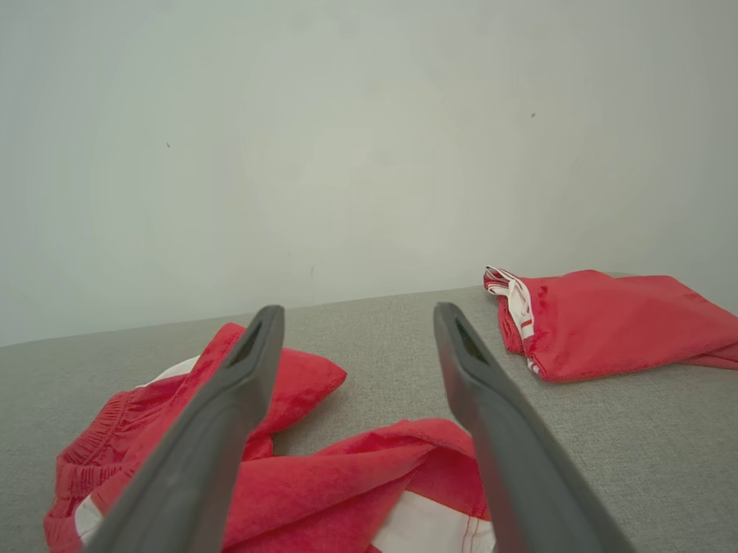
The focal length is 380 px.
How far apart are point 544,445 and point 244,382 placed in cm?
6.1

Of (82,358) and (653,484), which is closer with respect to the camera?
(653,484)

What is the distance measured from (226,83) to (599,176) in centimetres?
59.0

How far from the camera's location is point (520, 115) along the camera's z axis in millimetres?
575

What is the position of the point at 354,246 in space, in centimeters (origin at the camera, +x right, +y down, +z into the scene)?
(-2.4, -5.1, 65.2)

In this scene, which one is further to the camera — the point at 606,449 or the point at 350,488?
the point at 606,449

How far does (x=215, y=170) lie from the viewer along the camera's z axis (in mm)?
624

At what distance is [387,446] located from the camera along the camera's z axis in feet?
0.640

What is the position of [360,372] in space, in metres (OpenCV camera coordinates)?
(-0.007, 0.086, 0.333)

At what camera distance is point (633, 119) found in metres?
0.566

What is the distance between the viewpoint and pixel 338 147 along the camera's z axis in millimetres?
603

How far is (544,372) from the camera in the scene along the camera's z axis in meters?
0.280

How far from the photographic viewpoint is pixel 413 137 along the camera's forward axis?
1.946 feet

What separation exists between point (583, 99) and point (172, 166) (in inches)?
25.31

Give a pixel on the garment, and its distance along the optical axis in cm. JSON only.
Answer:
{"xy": [310, 477], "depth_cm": 18.7}

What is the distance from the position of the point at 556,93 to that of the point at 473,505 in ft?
1.906

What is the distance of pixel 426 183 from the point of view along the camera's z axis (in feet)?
2.009

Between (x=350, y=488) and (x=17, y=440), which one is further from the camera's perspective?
(x=17, y=440)
